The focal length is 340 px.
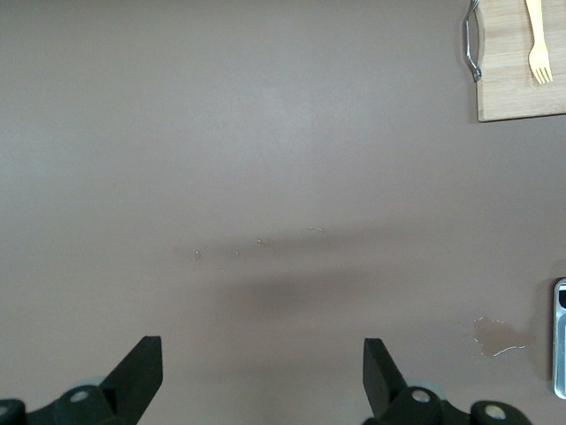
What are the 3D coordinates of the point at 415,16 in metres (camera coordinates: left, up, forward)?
(-0.190, 0.293, 0.497)

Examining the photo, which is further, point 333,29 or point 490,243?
point 490,243

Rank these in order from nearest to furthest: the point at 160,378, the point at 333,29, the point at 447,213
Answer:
the point at 160,378
the point at 333,29
the point at 447,213

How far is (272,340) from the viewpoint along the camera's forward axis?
57.1 cm

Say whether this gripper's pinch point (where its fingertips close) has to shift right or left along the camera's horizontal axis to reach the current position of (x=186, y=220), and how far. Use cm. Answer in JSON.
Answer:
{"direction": "left", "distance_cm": 14.8}

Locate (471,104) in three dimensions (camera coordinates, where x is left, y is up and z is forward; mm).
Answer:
(-280, 168, 512)

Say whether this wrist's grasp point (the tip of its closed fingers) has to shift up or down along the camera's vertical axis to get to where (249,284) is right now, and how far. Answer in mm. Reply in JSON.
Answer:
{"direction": "down", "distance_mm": 49}

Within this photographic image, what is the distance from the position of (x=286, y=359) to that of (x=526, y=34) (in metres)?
0.618

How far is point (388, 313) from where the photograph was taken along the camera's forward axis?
560mm

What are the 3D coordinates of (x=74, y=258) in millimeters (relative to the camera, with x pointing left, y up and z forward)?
(347, -70, 559)

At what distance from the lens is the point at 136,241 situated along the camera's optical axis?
0.553 metres

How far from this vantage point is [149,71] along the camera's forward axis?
515 millimetres

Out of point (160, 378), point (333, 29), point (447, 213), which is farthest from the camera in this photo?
point (447, 213)

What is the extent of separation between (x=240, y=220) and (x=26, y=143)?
35.8cm

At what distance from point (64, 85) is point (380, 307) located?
1.993 ft

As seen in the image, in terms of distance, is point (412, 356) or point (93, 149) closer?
point (93, 149)

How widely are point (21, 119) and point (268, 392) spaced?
0.595 metres

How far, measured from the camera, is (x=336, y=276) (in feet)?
1.816

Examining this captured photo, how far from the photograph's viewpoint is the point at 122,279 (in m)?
0.562

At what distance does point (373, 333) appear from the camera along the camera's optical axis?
1.854ft

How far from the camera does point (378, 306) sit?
559mm

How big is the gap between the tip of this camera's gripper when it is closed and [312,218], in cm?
38.5

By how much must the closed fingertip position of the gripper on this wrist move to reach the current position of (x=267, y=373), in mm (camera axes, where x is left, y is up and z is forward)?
(21, -203, 415)

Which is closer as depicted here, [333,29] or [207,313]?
[333,29]

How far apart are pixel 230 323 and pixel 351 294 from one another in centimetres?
20.6

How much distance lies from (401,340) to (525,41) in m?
0.491

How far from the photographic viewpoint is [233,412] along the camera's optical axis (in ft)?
1.937
